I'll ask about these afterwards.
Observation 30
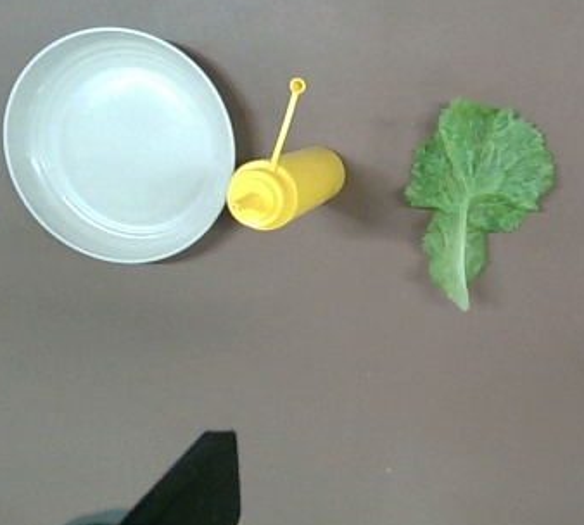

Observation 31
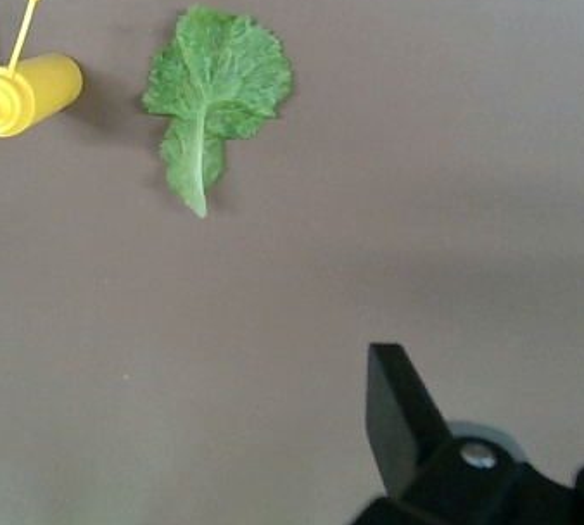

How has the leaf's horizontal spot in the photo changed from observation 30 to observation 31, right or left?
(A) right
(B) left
B
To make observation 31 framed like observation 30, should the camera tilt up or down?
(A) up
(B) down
A
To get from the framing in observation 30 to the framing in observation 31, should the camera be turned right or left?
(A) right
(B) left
A
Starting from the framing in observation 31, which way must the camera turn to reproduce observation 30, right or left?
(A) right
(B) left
B
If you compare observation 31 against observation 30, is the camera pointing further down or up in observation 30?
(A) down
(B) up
B
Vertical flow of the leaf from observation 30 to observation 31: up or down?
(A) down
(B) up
B
